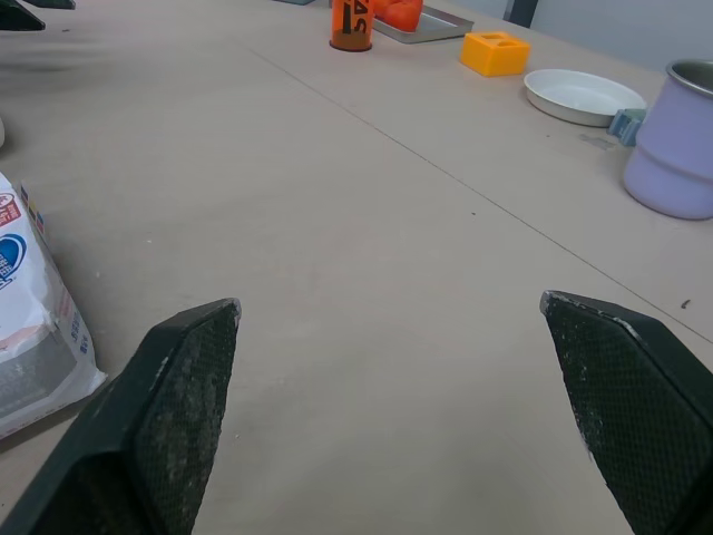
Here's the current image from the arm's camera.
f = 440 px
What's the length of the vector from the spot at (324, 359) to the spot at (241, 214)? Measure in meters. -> roughly 0.106 m
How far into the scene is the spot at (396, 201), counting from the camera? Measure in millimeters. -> I'd estimate 257 mm.
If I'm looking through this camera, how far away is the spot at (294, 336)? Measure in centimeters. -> I'd estimate 17.6 cm.
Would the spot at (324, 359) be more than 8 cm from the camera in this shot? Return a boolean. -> True
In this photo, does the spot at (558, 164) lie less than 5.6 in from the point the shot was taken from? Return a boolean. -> False
